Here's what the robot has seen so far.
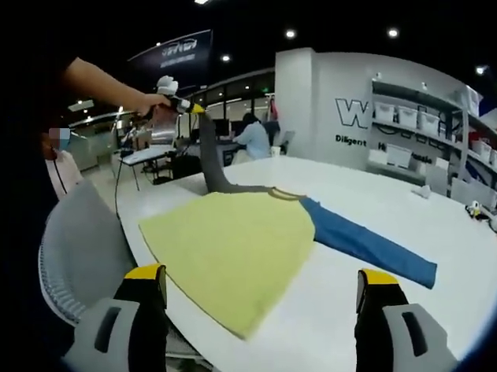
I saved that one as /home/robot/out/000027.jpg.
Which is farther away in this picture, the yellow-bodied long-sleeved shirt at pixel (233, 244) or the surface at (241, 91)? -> surface at (241, 91)
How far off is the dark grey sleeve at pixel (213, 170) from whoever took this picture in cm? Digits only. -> 54.7
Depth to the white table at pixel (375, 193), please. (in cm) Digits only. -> 55.0
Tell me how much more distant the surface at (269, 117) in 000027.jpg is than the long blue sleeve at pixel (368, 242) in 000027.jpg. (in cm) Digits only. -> 241.3
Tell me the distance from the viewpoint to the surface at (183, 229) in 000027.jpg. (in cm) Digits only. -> 34.8
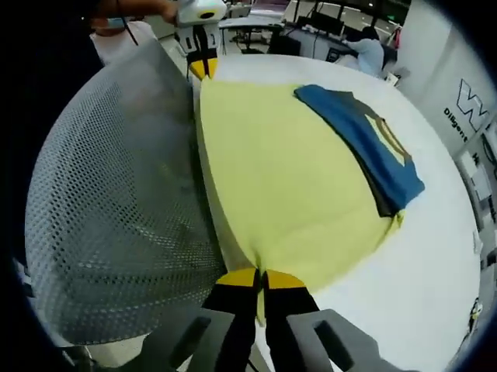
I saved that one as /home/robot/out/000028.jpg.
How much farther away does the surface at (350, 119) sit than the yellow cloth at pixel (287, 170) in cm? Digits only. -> 6.2
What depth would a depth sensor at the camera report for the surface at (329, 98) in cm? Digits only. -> 28.8
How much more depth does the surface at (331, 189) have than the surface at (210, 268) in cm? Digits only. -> 4.4
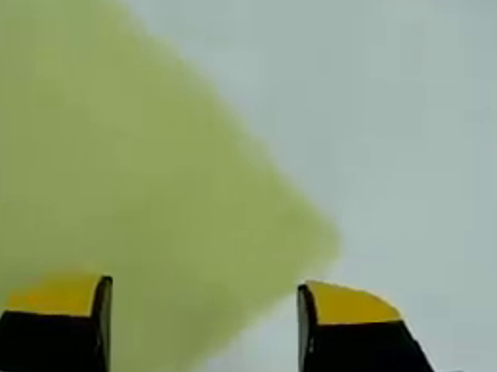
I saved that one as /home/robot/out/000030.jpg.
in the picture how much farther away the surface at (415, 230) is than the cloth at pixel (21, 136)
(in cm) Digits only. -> 4.5
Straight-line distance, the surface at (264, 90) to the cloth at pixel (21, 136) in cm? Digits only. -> 13.5
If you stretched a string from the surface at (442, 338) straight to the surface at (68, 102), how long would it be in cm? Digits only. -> 22.8
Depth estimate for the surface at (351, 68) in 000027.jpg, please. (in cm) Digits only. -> 183.1
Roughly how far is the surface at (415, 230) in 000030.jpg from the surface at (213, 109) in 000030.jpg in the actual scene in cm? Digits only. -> 13.0
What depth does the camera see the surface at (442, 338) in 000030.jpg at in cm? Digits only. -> 18.6
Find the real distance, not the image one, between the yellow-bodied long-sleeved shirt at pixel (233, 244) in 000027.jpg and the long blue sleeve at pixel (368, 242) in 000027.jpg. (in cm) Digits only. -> 28.6
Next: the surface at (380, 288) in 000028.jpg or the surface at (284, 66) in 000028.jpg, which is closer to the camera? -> surface at (380, 288) in 000028.jpg
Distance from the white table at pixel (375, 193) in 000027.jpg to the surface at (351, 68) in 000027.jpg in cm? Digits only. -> 261.9
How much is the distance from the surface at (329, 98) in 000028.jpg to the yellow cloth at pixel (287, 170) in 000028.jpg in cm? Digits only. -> 23.0
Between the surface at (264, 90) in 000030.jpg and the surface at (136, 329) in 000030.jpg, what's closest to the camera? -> surface at (136, 329) in 000030.jpg
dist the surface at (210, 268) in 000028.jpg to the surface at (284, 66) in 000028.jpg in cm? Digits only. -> 53.8
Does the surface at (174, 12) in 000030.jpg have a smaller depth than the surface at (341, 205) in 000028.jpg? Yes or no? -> no
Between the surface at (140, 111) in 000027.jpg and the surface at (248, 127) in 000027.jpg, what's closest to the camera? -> surface at (140, 111) in 000027.jpg
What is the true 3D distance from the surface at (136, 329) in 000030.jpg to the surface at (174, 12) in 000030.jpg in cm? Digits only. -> 19.1
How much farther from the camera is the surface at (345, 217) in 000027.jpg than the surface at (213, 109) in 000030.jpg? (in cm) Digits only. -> 18.4
